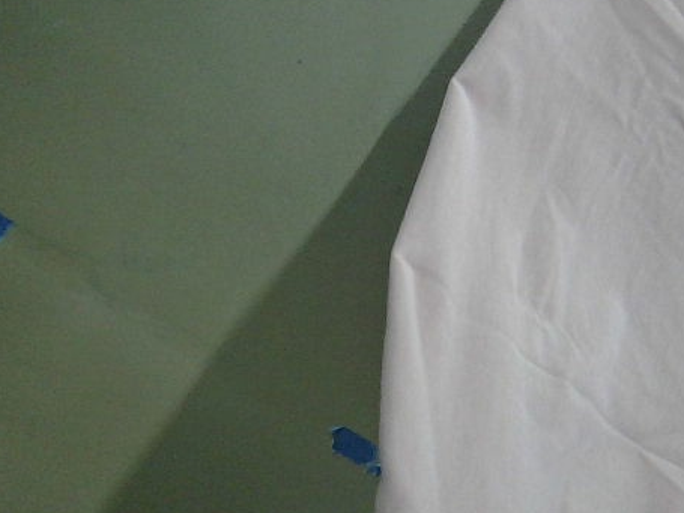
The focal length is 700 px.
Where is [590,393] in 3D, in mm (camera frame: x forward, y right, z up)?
(270, 98, -54)

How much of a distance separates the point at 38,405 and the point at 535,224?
0.205m

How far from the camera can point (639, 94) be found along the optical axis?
27.6 centimetres

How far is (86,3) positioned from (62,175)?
0.066 meters

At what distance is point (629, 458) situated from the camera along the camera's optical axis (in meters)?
0.270

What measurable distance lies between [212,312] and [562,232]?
0.464 feet

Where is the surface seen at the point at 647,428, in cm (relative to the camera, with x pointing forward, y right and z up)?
(27.1, 12.1, -6.8)

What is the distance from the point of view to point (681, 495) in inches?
10.60

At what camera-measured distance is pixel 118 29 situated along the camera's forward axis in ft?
0.896

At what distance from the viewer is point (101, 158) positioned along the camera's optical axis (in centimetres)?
27.3

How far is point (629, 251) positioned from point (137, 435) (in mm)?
206

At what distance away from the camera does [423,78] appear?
275 millimetres

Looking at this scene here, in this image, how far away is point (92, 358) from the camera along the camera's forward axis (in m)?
0.272

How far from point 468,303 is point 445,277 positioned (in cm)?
1.3

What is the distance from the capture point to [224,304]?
0.273 m

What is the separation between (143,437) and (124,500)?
0.025 m

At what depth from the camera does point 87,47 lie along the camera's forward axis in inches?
10.74

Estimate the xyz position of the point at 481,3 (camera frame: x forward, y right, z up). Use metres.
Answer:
(0.275, 0.055, 0.100)
